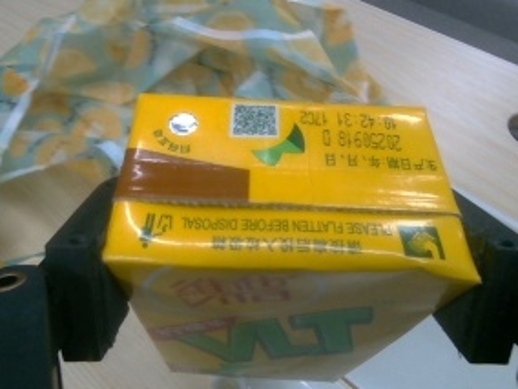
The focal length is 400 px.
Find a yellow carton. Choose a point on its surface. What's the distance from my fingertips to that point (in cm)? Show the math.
Where the fingertips would meet: pixel (261, 200), depth ≈ 11.2 cm
Yellow carton: pixel (287, 252), depth ≈ 6.4 cm
Ahead = object depth - fingertip depth = 6.4 - 11.2 = -4.8 cm
Right of the fingertips ≈ 0.0 cm
Down from the fingertips ≈ 0.5 cm
Total distance = sqrt(ahead^2 + right^2 + down^2) = sqrt((-4.8)^2 + 0.0^2 + 0.5^2) = 4.8 cm
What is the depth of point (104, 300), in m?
0.07
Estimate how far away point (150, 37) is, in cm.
33.8
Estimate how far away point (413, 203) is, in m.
0.07
